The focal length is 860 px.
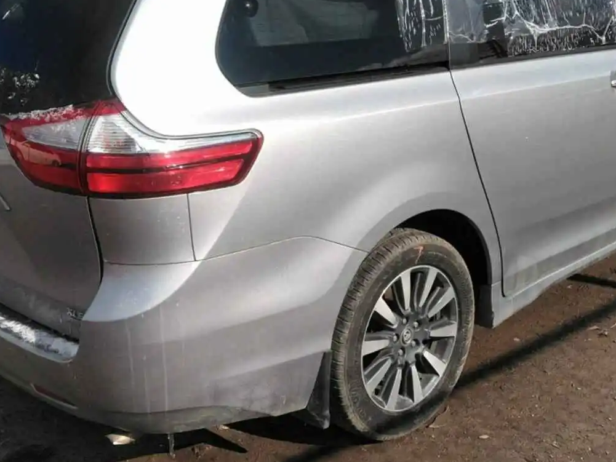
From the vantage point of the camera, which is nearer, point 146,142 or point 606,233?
point 146,142

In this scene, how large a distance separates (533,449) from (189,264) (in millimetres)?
1589

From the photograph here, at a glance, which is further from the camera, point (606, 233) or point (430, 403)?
point (606, 233)

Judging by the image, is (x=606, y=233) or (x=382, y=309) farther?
(x=606, y=233)

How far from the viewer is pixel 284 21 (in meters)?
2.71

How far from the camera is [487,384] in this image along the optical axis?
3711 millimetres

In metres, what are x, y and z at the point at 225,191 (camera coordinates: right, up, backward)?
(-0.24, 0.12, -2.47)

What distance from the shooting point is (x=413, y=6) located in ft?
10.1

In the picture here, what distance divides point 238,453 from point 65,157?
1.43 m

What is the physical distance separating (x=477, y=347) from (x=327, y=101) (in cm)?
181

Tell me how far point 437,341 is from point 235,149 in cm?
130

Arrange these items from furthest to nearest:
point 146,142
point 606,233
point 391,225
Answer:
point 606,233
point 391,225
point 146,142

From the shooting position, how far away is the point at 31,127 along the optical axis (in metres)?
2.48

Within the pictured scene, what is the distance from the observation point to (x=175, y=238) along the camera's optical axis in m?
2.42

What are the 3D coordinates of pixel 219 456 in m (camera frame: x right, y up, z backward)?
(-0.33, -0.85, -3.27)

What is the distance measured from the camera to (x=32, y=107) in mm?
2519

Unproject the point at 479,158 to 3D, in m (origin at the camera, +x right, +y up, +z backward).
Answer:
(0.64, 0.27, -3.20)

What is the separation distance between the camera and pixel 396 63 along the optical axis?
9.83 feet

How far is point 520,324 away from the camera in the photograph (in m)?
4.26

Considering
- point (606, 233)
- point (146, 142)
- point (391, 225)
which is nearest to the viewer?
point (146, 142)

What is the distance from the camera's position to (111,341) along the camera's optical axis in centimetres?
248

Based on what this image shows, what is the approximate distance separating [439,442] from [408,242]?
83cm

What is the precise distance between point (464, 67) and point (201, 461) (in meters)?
1.78
